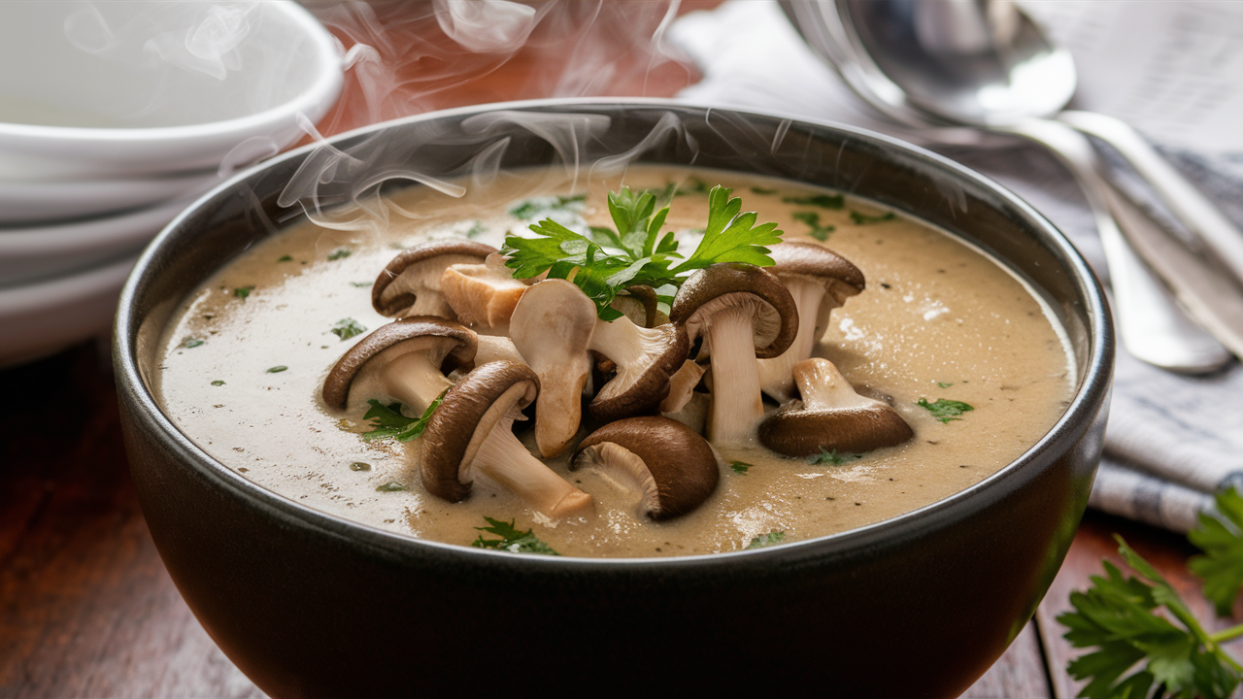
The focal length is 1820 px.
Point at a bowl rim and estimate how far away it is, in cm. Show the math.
Position in the image: (785, 552)
Opposite edges: (120, 388), (1105, 381)
Size in the image = √((1105 - 120)² + (388 - 381)²) = 985 px
True size ≈ 15.6 cm
Distance from the camera = focal length · true size / size in the image = 1820 · 15.6 / 985 = 28.8 cm
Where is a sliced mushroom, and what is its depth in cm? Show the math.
Position in the image: (555, 356)
Opposite edges: (552, 279), (558, 452)
Size in the image = √((558 - 552)² + (452 - 279)²) = 173 px
True size ≈ 3.1 cm
Distance from the camera = focal length · true size / size in the image = 1820 · 3.1 / 173 = 32.6 cm
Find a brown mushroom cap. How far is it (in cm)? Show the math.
Position in the image: (830, 416)
Opposite edges: (769, 416), (910, 427)
Size in the image = √((910 - 769)² + (427 - 416)²) = 141 px
True size ≈ 2.5 cm
Distance from the camera = focal length · true size / size in the image = 1820 · 2.5 / 141 = 32.3 cm
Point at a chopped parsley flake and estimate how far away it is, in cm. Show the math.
Position in the image: (511, 539)
Opposite edges: (475, 527), (559, 553)
Size in the image = √((559 - 475)² + (553 - 527)²) = 88 px
True size ≈ 1.4 cm
Distance from the camera = focal length · true size / size in the image = 1820 · 1.4 / 88 = 29.0 cm
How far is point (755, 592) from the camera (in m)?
0.269
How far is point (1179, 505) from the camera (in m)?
0.435
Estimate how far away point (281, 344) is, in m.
0.361
